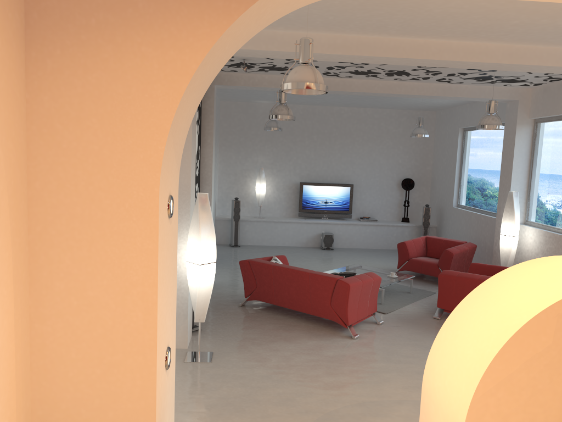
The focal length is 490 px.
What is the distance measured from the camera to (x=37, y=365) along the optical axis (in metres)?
1.95

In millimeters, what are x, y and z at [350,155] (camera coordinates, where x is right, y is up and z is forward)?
(1792, 1413, 12465)

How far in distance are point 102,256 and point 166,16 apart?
953 millimetres

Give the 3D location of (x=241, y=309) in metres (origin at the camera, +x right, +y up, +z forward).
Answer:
(-0.57, -1.41, 6.95)

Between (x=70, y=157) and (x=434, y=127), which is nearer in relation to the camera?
(x=70, y=157)

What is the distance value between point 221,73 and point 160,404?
655 centimetres

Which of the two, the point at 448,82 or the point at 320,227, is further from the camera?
the point at 320,227

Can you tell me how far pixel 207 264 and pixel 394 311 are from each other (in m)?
3.35

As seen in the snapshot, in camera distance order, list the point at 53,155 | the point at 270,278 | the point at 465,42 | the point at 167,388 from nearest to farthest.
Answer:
the point at 53,155, the point at 167,388, the point at 465,42, the point at 270,278

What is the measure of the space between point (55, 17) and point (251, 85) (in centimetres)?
627

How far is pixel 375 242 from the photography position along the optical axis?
12.1m

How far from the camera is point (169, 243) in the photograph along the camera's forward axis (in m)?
2.20

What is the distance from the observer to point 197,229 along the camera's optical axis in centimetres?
499

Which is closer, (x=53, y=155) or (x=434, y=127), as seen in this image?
(x=53, y=155)

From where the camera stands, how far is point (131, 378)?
198 centimetres

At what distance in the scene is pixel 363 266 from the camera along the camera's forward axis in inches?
343

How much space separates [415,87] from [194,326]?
522 cm

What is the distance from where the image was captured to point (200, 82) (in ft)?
6.84

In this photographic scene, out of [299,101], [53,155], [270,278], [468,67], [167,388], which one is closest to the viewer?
[53,155]

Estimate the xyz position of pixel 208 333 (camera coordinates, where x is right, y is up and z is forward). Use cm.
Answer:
(-89, -150, 596)

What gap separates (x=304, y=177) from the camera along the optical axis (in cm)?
1246

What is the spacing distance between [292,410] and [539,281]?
8.73 ft

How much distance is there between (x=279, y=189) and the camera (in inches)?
490
